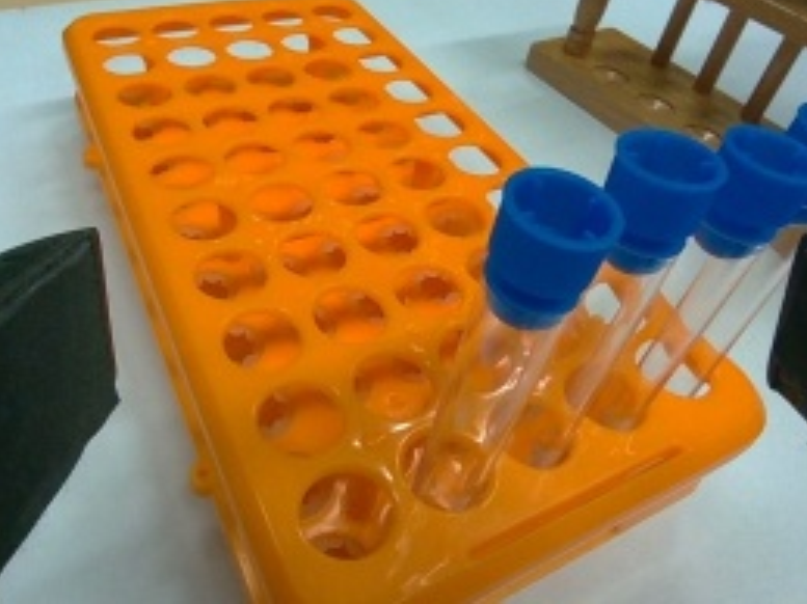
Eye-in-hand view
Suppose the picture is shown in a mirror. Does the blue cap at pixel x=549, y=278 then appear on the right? No
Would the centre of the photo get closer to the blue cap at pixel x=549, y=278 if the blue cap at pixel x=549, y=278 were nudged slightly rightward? No
